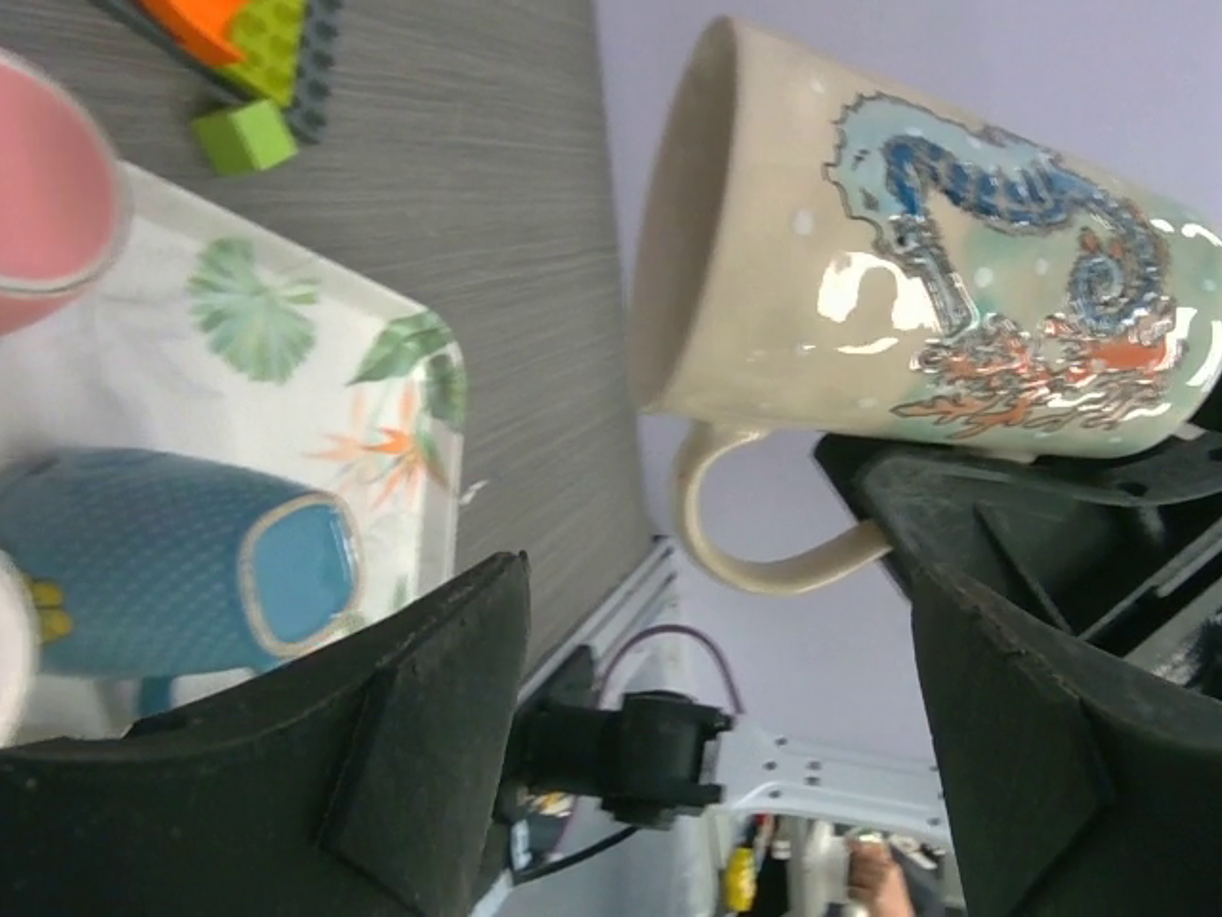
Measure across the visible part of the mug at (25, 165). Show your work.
Real span ≈ 6.0 cm
Opposite edges: (25, 62), (25, 323)
Span in the image = 323 - 62 = 261 px
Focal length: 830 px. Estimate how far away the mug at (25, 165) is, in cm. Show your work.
Depth = focal length * real span / span in the image = 830 * 6.0 / 261 = 19.1 cm
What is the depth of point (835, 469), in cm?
22.8
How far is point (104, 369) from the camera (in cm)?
30.8
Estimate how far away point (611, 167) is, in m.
0.753
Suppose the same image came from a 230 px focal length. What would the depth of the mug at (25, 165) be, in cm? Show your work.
Depth = focal length * real span / span in the image = 230 * 6.0 / 261 = 5.3 cm
